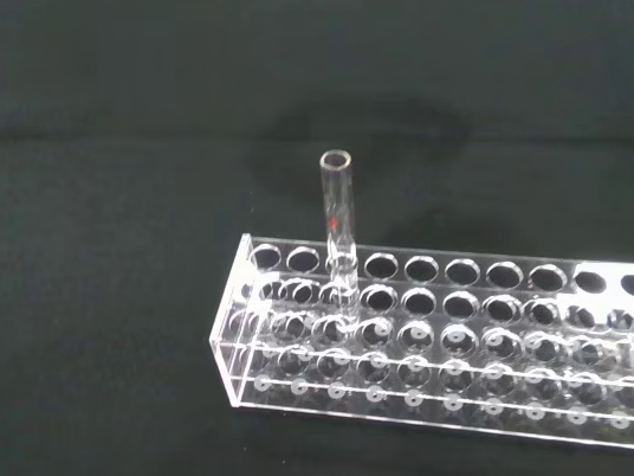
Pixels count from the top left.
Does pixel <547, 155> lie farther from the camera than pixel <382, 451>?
yep

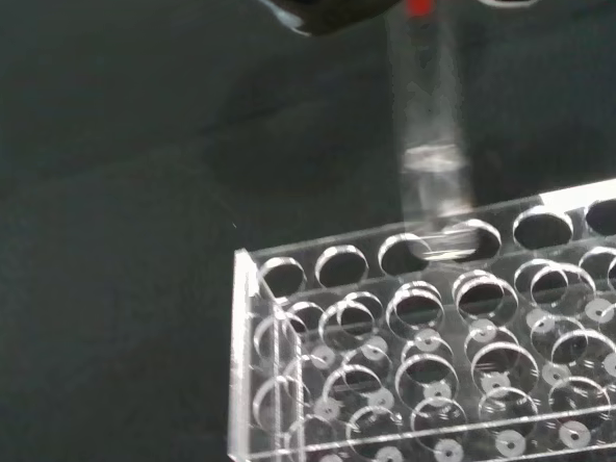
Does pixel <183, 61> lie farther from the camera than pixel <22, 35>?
nope

